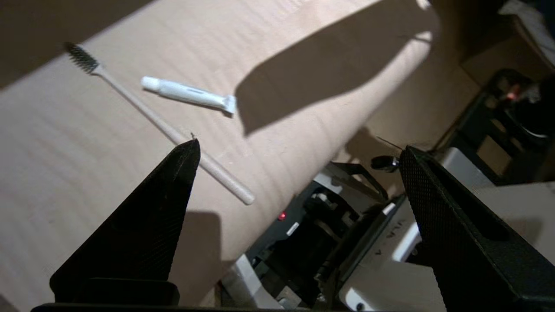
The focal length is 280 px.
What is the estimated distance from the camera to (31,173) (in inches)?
7.30

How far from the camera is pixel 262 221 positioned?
23.3cm

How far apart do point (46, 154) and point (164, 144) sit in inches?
3.01

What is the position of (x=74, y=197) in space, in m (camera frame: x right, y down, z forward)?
(-0.141, 0.026, 0.191)

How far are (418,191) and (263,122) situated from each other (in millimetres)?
156

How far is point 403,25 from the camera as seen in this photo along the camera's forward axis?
30.7 centimetres

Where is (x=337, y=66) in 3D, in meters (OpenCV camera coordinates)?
(0.057, -0.091, 0.272)

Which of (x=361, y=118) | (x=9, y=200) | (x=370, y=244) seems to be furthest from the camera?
(x=370, y=244)

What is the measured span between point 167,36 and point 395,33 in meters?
0.232

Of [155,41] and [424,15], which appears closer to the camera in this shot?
[155,41]

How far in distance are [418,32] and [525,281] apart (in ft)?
1.047

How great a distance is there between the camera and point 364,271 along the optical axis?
337 mm

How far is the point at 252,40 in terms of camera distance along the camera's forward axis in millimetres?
248

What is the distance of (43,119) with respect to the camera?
19.2cm

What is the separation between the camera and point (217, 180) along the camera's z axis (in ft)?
0.720

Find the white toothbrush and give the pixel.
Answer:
[164,129]

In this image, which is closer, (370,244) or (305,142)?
(305,142)

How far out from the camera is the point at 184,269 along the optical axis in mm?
205
